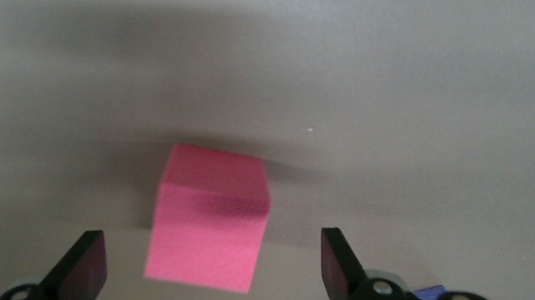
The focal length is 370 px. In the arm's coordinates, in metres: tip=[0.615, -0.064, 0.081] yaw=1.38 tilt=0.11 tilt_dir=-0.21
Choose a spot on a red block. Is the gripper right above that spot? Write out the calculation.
Red block: pixel (210, 218)
Spot straight below the gripper: (217, 200)
Offset right in the picture ≈ -0.004 m
Offset up in the picture ≈ -0.011 m
Picture right, in the arm's axes = (cos(yaw), sin(yaw)) = (cos(1.38), sin(1.38)) = (0.190, 0.982)
Picture up, in the arm's axes = (-sin(yaw), cos(yaw)) = (-0.982, 0.190)
Move = offset right × picture right + offset up × picture up = -0.004 × (0.190, 0.982) + (-0.011) × (-0.982, 0.190) = (0.010, -0.006) m
Goal = tip + move = (0.615, -0.064) + (0.010, -0.006) = (0.625, -0.070) m
Distance to move = √(0.010² + (-0.006)²) = 0.012 m
Lined up (within 0.02 m)? 0.012 < 0.02, so yes
